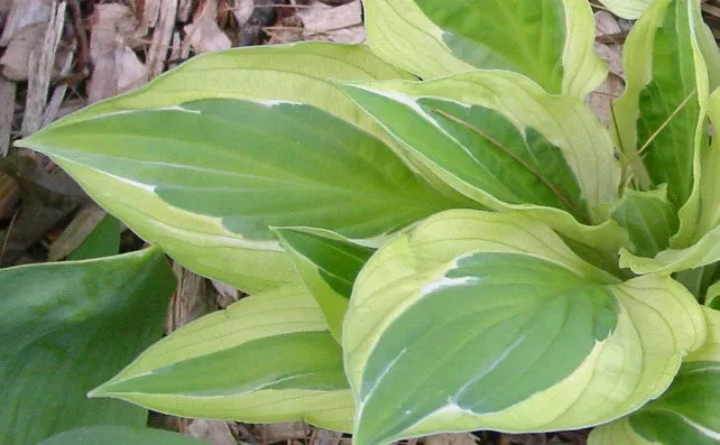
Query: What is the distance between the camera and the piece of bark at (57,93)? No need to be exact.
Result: The camera is 23 in from the piece of bark at (57,93).
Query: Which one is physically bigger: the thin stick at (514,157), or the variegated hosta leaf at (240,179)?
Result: The variegated hosta leaf wins.
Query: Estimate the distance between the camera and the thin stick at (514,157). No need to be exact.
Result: Somewhere near 16 in.
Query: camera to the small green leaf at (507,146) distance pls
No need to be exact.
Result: Looks like 16 in.
